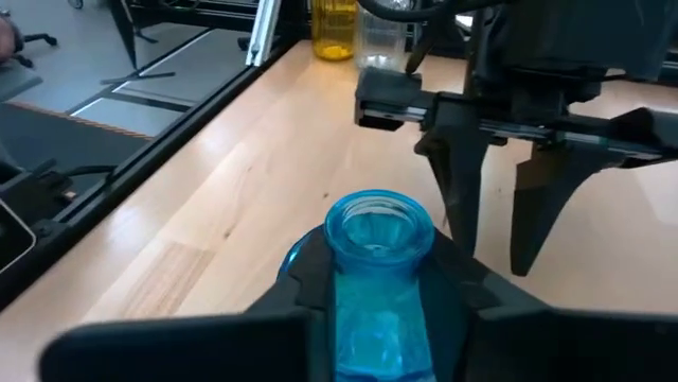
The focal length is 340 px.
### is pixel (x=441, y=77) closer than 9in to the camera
No.

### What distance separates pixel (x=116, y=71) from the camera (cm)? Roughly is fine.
231

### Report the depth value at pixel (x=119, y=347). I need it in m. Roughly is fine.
0.04

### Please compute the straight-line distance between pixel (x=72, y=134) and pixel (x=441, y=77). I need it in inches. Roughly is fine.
80

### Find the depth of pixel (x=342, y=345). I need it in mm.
95

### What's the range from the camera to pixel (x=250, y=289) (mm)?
202

